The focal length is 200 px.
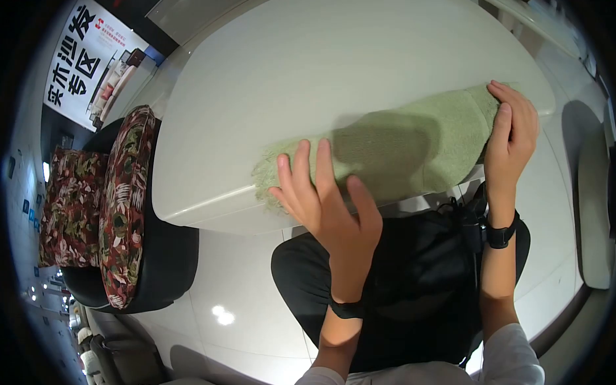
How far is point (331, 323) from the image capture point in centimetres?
30.3

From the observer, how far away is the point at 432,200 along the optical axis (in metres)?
0.53

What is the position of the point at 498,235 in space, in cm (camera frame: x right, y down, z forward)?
(28.2, 6.3, 19.3)

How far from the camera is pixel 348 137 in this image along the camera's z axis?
0.627 feet

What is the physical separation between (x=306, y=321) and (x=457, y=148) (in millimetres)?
442

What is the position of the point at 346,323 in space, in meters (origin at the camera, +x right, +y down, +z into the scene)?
(0.064, 0.226, 0.291)

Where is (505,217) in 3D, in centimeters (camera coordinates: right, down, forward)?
(27.7, 3.5, 17.9)

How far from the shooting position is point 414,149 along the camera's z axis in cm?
18.2

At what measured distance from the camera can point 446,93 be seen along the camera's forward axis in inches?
6.54

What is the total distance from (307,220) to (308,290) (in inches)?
8.46

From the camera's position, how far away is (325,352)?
11.60 inches

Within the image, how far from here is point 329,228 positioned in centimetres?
21.1

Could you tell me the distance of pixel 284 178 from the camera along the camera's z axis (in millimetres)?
210

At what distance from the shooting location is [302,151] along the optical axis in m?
0.21

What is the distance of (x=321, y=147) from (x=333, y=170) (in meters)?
0.03
